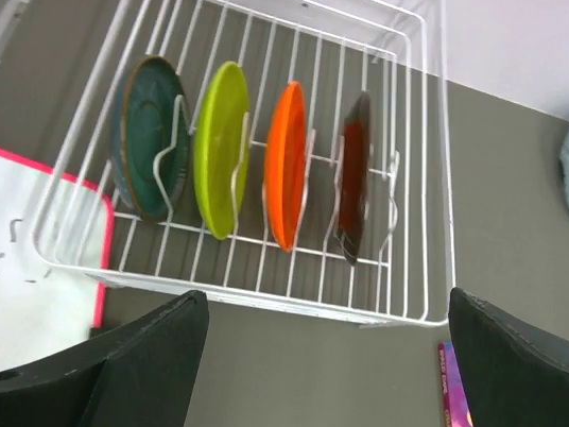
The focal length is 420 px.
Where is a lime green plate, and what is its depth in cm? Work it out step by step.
Position in the image: (225, 107)
Opposite edges: (209, 228), (229, 61)
Size in the image = sqrt((229 - 209)^2 + (228 - 61)^2) = 168 px
Physical size ≈ 13.2 cm
Distance = focal length * physical size / size in the image = 420 * 13.2 / 168 = 33.0 cm
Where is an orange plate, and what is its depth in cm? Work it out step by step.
Position in the image: (283, 160)
Opposite edges: (285, 90), (285, 250)
Size in the image = 250 - 90 = 160 px
Physical size ≈ 12.7 cm
Distance = focal length * physical size / size in the image = 420 * 12.7 / 160 = 33.3 cm
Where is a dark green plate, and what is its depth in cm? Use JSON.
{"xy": [147, 94], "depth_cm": 32.6}
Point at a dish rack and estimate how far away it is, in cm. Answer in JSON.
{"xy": [345, 43], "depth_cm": 54.7}
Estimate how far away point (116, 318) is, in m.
0.354
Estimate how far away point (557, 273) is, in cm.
52.9
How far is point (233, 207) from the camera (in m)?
0.365
